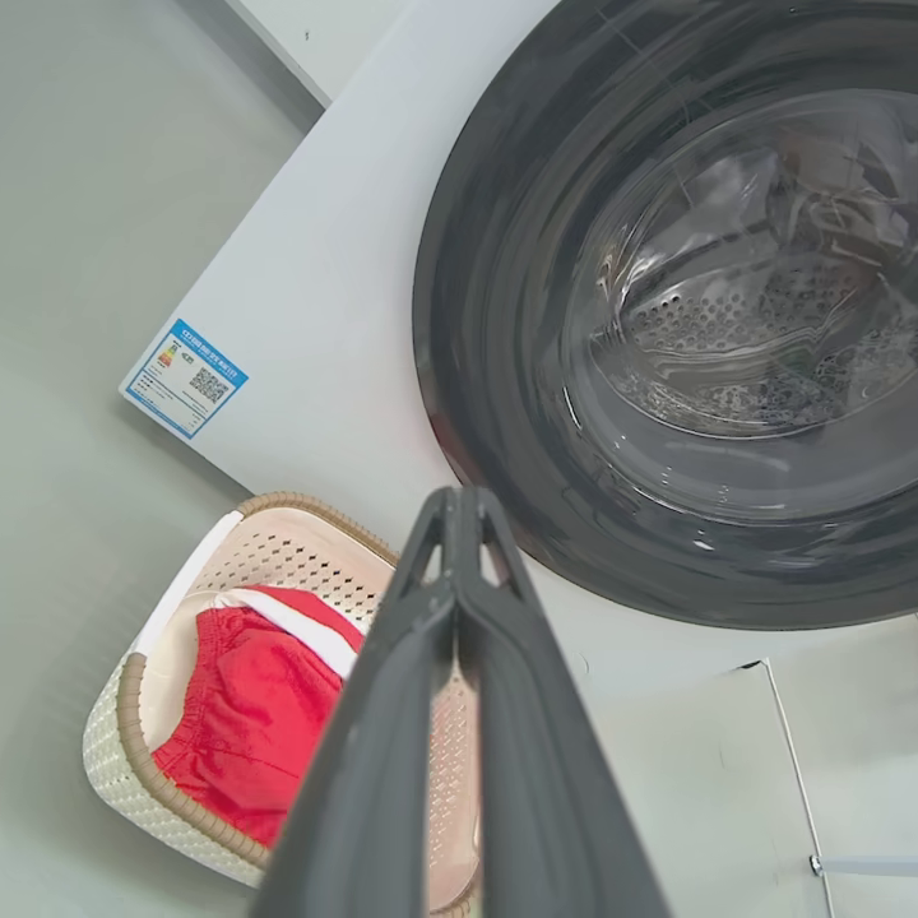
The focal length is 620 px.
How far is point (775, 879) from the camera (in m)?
1.000
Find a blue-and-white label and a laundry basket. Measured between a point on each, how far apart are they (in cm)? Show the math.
Blue-and-white label: pixel (186, 380), depth ≈ 51.7 cm
Laundry basket: pixel (282, 543), depth ≈ 48.1 cm
Difference in the image plane ≈ 16.1 cm
Depth difference = 51.7 − 48.1 = 3.6 cm
Straight-line distance = √(difference in the image plane² + depth difference²) = √(16.1² + 3.6²) = 16.5 cm
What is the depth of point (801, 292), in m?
0.412
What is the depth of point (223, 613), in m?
0.482
